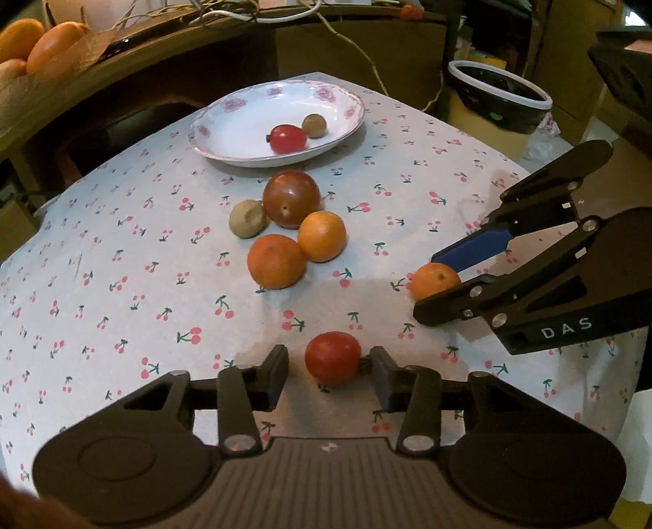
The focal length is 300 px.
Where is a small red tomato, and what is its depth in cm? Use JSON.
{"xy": [333, 357], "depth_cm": 14.5}
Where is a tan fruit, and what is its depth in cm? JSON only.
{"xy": [247, 217], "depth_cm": 20.6}
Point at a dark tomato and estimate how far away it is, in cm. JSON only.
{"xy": [291, 197], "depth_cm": 20.0}
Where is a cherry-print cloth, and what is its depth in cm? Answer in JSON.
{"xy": [122, 252], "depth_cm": 21.4}
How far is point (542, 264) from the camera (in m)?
0.100
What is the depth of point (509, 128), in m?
0.496
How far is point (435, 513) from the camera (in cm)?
3.7
